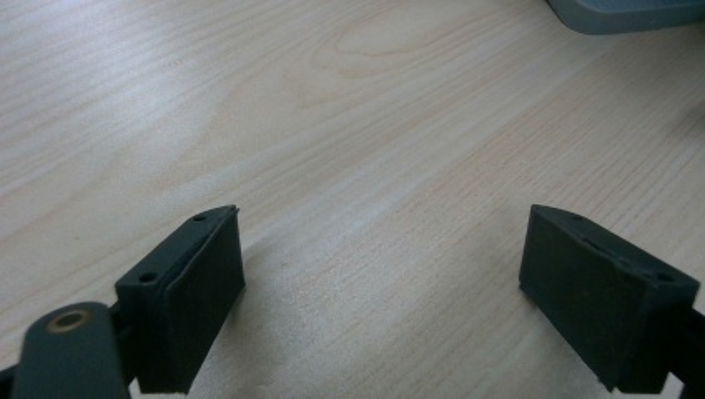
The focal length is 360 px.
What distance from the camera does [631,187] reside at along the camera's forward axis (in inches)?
4.71

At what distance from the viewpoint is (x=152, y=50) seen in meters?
0.151

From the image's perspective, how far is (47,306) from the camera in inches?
3.92

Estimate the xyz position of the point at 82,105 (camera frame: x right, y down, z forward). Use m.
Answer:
(-0.103, -0.036, 0.136)

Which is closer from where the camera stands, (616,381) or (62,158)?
(616,381)

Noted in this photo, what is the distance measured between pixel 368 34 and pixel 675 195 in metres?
0.128

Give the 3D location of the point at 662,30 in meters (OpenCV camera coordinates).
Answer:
(0.138, -0.075, 0.159)

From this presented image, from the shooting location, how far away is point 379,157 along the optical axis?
125 mm

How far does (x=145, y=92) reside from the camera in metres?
0.139

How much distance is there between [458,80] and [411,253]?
0.251 ft

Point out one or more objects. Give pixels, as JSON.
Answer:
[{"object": "grey pedal", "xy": [624, 14]}]

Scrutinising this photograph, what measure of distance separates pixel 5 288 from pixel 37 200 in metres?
0.029

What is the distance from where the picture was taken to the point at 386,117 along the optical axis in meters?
0.134

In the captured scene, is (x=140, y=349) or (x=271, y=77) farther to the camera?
(x=271, y=77)

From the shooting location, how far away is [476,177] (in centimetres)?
12.1

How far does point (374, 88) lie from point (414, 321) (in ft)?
0.288

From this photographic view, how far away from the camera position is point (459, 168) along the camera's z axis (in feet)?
0.402

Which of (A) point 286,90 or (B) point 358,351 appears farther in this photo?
(A) point 286,90
